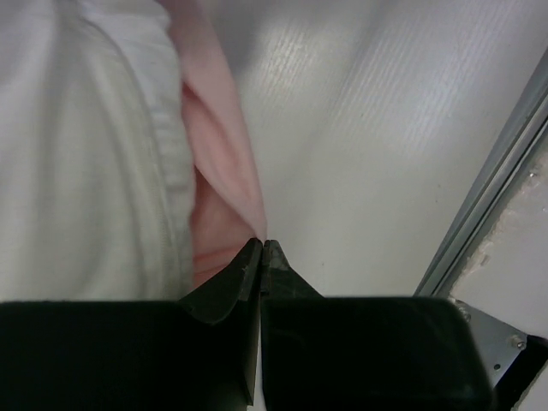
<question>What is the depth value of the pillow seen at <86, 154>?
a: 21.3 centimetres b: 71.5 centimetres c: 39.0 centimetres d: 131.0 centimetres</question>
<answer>a</answer>
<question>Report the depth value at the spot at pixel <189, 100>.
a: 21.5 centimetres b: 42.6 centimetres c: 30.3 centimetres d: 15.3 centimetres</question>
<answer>a</answer>
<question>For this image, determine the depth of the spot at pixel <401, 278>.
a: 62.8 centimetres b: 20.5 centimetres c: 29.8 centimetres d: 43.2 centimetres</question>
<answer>c</answer>
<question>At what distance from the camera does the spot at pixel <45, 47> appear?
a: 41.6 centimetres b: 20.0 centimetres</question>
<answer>b</answer>
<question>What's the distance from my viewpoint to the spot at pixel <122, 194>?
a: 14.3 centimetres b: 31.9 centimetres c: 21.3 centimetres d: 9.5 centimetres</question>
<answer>c</answer>
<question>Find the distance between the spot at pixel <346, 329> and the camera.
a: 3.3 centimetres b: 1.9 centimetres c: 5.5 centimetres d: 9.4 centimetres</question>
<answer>a</answer>
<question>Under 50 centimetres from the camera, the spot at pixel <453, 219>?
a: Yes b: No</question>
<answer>a</answer>
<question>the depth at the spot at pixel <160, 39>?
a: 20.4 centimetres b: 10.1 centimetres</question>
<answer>a</answer>
